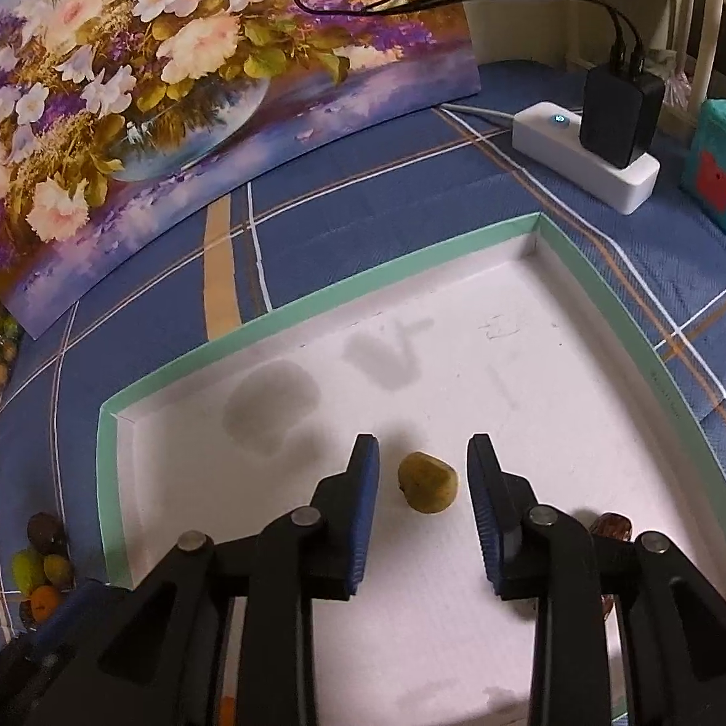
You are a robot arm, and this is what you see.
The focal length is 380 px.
Before I pick it up, is the small yellow-green fruit at (x=428, y=481) wider than 5.7 centimetres? nope
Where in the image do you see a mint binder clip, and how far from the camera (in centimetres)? I don't see the mint binder clip anywhere in the frame.
At which pixel can you see a brown fruit, and how far away, in centimetres? (x=611, y=523), 12.5 centimetres
